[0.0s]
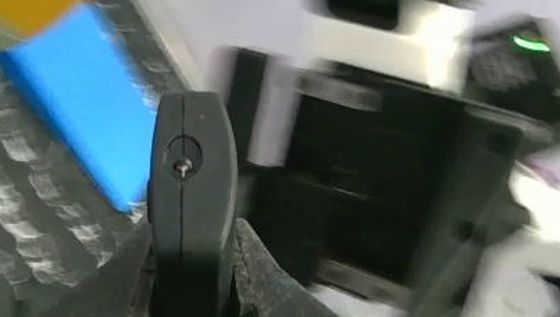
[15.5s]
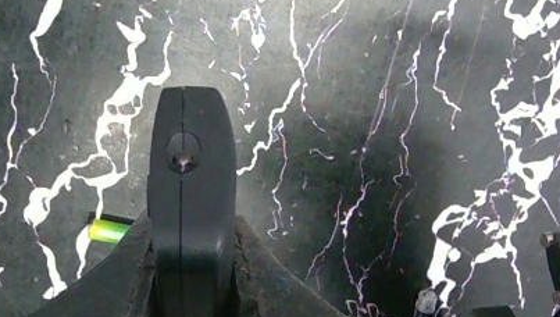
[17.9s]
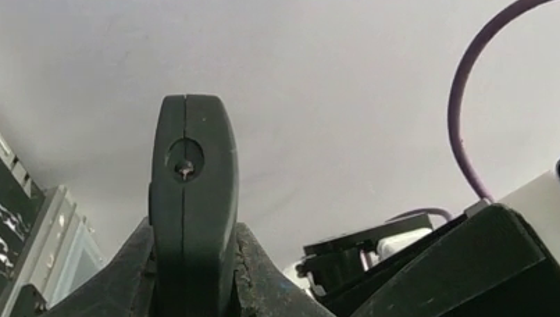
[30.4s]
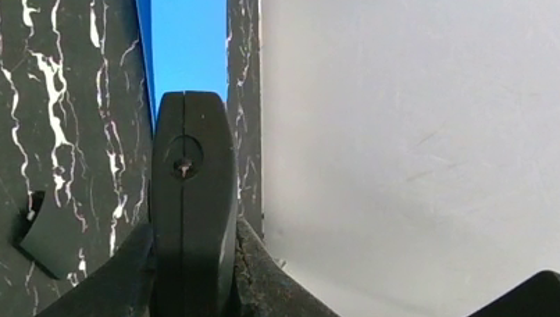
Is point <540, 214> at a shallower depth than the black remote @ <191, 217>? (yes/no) No.
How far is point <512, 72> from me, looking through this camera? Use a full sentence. Seen from the camera, point <512, 72> lies at a depth of 72.5 cm.
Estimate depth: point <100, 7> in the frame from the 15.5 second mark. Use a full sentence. Point <100, 7> in the frame from the 15.5 second mark appears at a camera distance of 25.3 cm.
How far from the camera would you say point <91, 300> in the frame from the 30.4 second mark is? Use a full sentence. Along the camera's viewing axis, point <91, 300> in the frame from the 30.4 second mark is 8.7 cm out.
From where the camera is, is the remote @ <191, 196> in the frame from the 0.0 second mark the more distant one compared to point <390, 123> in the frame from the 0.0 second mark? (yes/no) No.
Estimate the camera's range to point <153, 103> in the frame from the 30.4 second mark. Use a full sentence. The picture puts point <153, 103> in the frame from the 30.4 second mark at a depth of 49.0 cm.
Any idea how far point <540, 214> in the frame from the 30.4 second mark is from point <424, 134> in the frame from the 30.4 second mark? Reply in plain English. Straight-line distance, point <540, 214> in the frame from the 30.4 second mark to point <424, 134> in the frame from the 30.4 second mark: 16.3 cm.
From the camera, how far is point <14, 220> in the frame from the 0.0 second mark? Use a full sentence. Along the camera's viewing axis, point <14, 220> in the frame from the 0.0 second mark is 50.2 cm out.
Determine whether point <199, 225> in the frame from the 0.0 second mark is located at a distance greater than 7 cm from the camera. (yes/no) Yes.
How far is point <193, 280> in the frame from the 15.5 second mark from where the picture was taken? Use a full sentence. Point <193, 280> in the frame from the 15.5 second mark has a depth from the camera of 9.5 cm.
